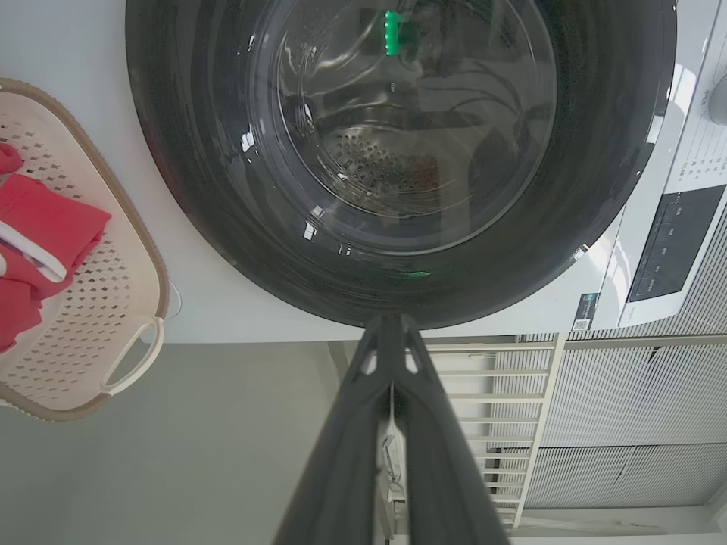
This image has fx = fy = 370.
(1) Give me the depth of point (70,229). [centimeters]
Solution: 42.0cm
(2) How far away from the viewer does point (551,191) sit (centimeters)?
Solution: 37.6cm
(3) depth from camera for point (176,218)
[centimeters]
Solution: 44.8cm
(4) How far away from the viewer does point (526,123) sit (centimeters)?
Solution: 37.3cm
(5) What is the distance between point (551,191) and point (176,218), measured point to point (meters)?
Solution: 0.422m
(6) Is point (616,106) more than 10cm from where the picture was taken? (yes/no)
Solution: yes
